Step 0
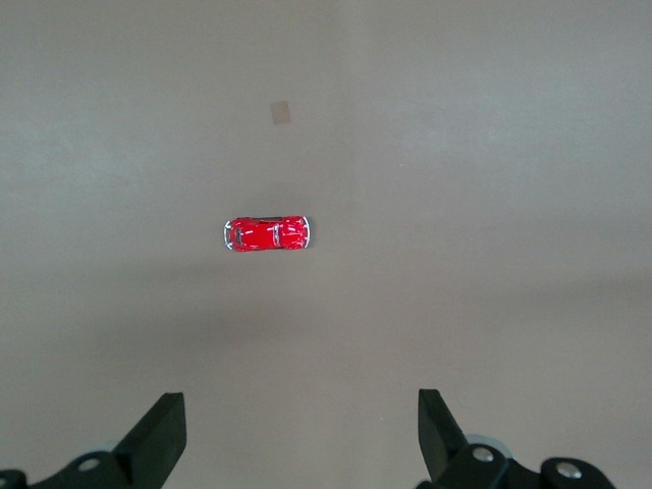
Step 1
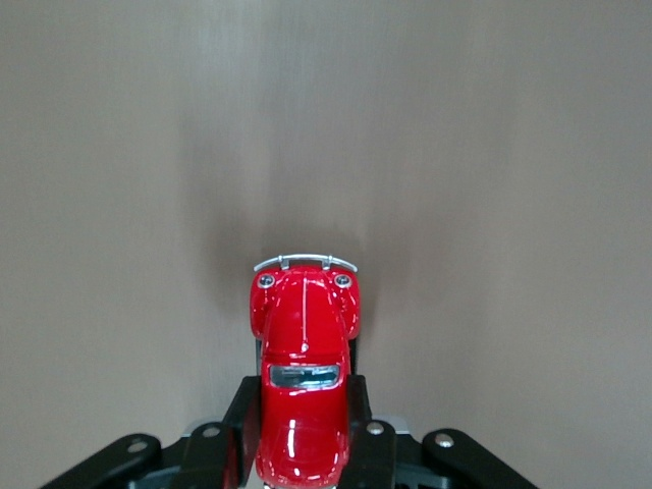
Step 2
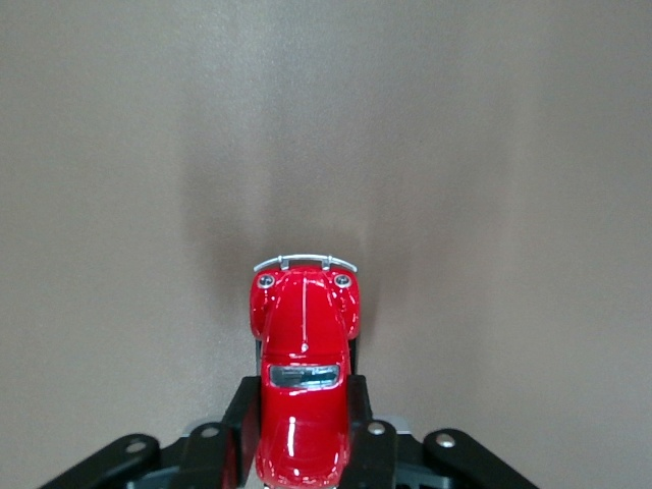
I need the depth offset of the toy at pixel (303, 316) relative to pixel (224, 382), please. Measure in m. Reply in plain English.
-0.038 m.
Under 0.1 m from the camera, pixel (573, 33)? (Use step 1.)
No
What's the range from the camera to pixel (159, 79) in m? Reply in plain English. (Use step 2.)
Around 0.158 m.
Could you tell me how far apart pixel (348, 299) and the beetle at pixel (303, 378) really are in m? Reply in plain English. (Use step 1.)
0.033 m
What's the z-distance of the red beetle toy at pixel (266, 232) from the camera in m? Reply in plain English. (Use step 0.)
Close to 0.524 m.
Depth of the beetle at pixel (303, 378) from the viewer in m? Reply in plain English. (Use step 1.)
The depth is 0.138 m.
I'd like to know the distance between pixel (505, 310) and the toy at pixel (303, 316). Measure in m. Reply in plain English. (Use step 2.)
My estimate is 0.100 m.
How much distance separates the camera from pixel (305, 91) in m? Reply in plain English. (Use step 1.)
I'd estimate 0.155 m.
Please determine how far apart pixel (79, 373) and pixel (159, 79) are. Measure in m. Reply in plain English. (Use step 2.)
My estimate is 0.132 m.
